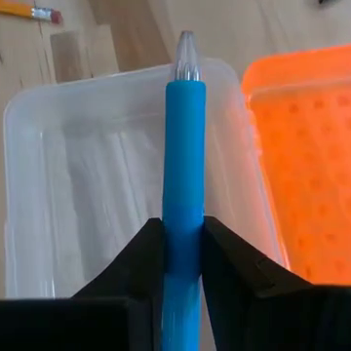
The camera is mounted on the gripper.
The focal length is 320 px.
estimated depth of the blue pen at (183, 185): 9.7 centimetres
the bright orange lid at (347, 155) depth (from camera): 20.7 centimetres
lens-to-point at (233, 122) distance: 21.0 centimetres
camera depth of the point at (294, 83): 21.0 centimetres
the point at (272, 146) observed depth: 20.6 centimetres
